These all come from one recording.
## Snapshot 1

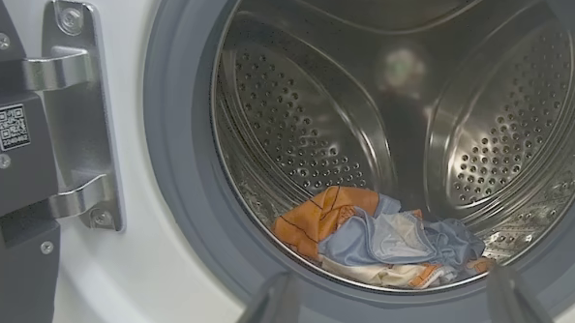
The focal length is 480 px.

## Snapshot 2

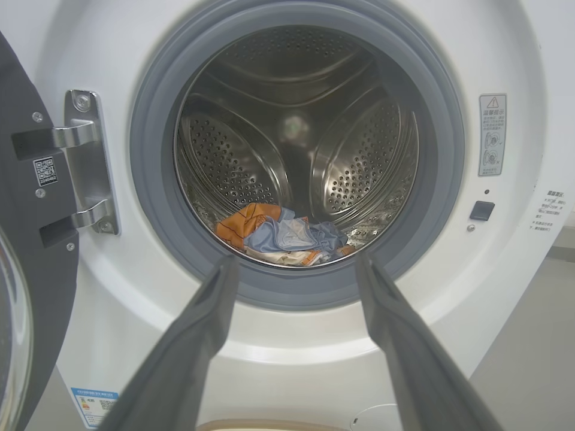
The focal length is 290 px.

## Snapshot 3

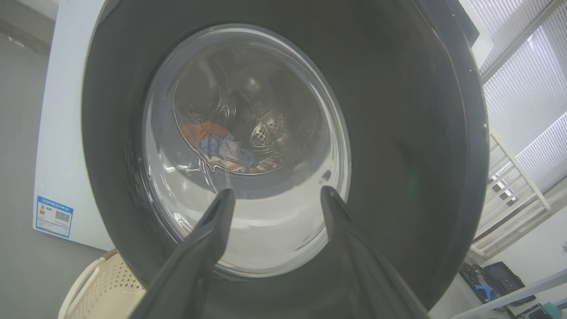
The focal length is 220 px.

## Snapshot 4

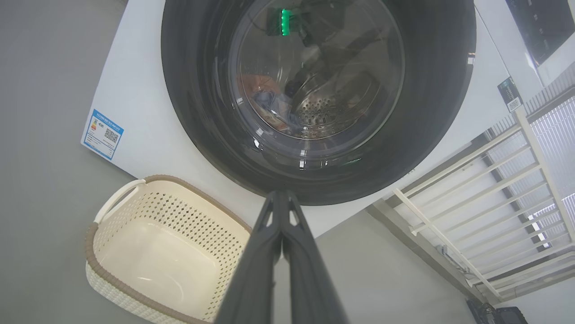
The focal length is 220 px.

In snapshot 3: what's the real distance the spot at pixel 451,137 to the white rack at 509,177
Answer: about 1.776 m
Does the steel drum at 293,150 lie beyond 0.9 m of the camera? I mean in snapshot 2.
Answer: no
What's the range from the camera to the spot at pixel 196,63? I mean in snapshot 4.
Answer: about 0.338 m
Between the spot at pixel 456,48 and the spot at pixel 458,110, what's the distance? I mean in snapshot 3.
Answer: about 0.039 m
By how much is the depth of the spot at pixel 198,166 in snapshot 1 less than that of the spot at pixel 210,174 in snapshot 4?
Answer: 0.170 m
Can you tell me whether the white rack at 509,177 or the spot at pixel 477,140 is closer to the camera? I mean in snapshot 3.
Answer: the spot at pixel 477,140
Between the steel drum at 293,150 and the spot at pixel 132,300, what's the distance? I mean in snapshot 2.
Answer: about 0.379 m
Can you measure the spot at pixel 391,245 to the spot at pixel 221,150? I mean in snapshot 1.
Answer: about 0.176 m
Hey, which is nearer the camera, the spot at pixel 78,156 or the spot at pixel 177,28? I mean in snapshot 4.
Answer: the spot at pixel 177,28
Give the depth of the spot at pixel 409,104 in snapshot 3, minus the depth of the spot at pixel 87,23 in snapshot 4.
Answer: -0.562 m
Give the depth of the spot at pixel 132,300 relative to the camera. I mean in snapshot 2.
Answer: about 0.336 m
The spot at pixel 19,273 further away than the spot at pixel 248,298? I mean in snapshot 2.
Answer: no
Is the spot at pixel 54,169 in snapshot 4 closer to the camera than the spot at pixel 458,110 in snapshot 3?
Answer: no
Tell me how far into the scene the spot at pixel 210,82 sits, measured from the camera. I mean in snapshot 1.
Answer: about 0.307 m
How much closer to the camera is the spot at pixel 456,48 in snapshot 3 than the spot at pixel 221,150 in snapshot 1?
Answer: 0.223 m
